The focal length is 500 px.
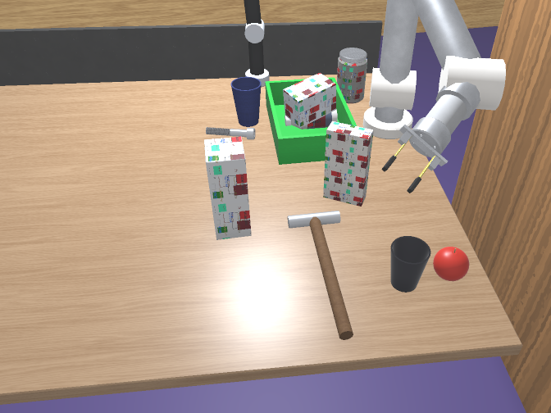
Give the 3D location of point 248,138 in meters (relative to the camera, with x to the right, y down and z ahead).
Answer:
(-0.071, -0.178, 1.318)

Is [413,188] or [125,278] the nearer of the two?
[413,188]

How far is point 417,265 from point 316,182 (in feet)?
1.284

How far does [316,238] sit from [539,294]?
2.662 ft

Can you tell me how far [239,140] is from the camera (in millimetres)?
974

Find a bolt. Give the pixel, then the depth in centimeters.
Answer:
(232, 132), 132.3 centimeters

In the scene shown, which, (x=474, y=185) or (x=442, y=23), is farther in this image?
(x=474, y=185)

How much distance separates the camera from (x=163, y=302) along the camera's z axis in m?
0.927

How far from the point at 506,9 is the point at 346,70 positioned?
56.3 centimetres

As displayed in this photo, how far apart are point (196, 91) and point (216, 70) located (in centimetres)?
21.2

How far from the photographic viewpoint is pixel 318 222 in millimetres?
1044

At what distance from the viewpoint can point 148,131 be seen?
137.2cm

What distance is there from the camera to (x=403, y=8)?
3.716 ft

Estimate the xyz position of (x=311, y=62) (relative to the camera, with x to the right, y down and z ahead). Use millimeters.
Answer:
(125, -493, 1718)

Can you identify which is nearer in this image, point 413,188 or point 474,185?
point 413,188

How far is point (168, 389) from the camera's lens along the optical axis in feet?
5.369

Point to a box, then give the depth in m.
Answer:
[310, 99], 1.241 m

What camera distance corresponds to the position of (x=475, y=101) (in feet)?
3.124

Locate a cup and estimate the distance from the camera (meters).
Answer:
[247,100], 1.319 meters

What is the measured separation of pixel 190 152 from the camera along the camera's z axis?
4.238 ft
